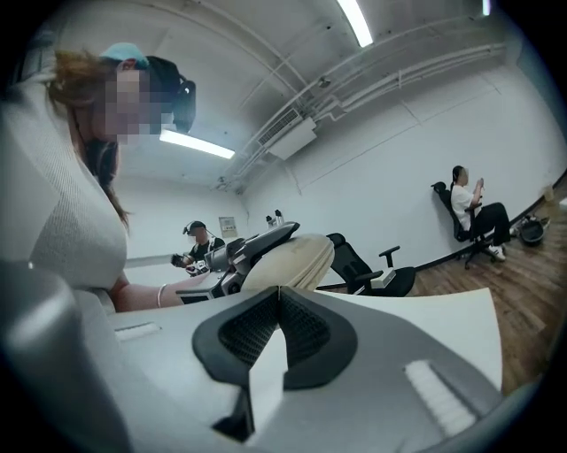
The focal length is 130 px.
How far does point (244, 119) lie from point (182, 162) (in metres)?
1.452

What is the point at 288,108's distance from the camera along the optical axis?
1765mm

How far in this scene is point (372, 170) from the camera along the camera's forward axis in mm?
1766

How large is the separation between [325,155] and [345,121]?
737 millimetres

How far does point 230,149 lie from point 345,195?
6.527ft

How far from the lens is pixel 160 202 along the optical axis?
6.847 ft

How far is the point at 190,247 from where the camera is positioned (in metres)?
2.273

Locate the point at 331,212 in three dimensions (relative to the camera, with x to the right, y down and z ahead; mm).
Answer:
(858, -158, 2212)

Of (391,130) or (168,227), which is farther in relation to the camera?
(168,227)

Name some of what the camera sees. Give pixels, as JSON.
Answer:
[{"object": "glasses case", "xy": [297, 259]}, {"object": "black office chair", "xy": [372, 270]}, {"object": "seated person", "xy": [462, 198]}]

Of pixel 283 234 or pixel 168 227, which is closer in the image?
pixel 283 234

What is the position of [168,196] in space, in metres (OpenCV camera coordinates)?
(-2.289, -0.511, 2.232)

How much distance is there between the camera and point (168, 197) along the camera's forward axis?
2.227 metres

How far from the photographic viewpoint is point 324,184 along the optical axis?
2277 millimetres

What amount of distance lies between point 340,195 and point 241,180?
7.861ft

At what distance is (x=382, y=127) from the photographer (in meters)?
1.570

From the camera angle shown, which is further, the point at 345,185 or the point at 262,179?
the point at 262,179

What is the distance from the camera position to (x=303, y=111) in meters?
1.834
